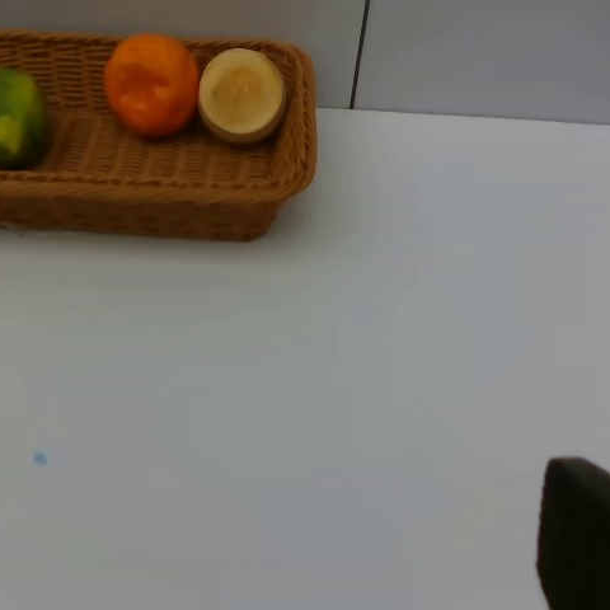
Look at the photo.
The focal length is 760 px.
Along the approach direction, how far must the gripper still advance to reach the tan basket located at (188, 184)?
0.381m

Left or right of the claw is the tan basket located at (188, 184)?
left

